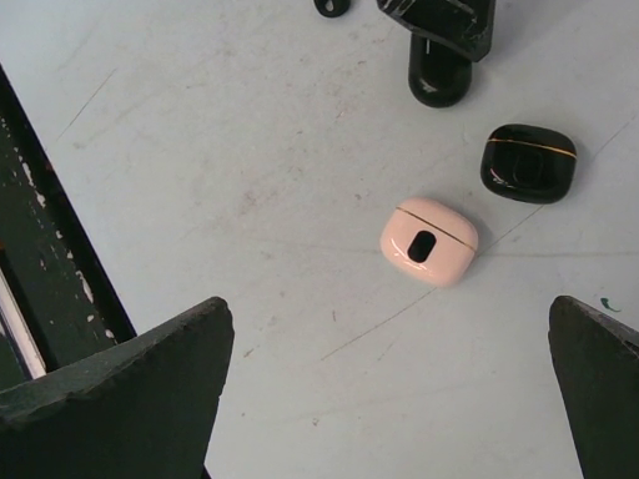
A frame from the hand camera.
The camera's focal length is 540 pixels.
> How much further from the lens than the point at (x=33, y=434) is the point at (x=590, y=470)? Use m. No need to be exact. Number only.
0.04
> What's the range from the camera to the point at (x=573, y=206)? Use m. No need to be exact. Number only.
0.30
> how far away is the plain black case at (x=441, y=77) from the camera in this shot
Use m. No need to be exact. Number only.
0.32
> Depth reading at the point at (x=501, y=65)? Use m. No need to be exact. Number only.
0.33
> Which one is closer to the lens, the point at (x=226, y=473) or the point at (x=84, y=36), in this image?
point at (x=226, y=473)
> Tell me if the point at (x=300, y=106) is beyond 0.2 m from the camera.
yes
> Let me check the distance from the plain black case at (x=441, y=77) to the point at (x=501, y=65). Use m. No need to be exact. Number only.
0.05
